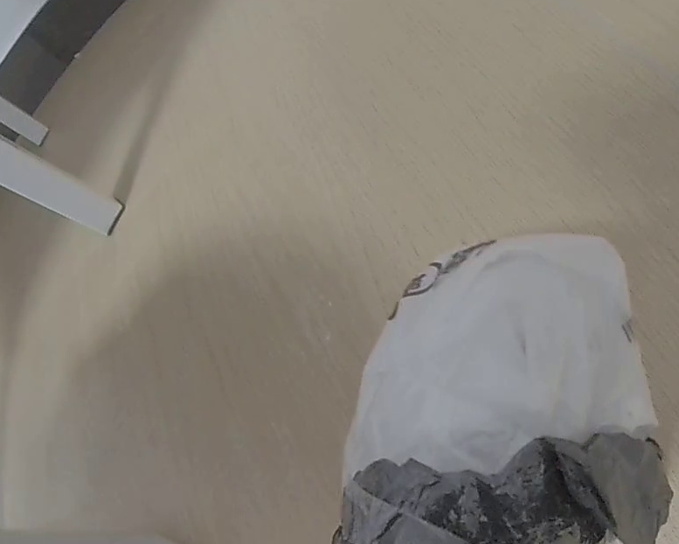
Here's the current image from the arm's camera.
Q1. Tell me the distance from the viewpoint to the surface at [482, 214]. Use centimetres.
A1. 18.3 centimetres

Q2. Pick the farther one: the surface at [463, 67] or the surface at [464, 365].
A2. The surface at [463, 67]

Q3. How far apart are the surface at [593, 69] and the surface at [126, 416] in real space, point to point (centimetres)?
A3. 32.3 centimetres

